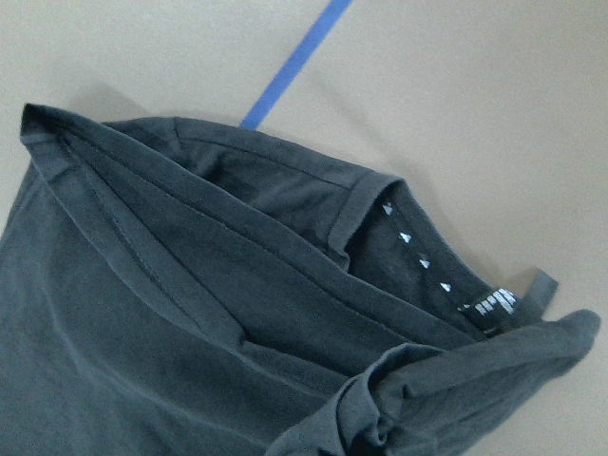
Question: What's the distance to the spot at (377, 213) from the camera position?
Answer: 26.9 centimeters

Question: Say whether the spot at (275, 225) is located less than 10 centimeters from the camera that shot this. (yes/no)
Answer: no

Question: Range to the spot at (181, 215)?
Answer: 27.9 centimeters

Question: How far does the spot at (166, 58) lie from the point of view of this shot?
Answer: 27.3 centimeters

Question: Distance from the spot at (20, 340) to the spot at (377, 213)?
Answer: 26.9 centimeters

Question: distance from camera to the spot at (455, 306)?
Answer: 27.1 centimeters

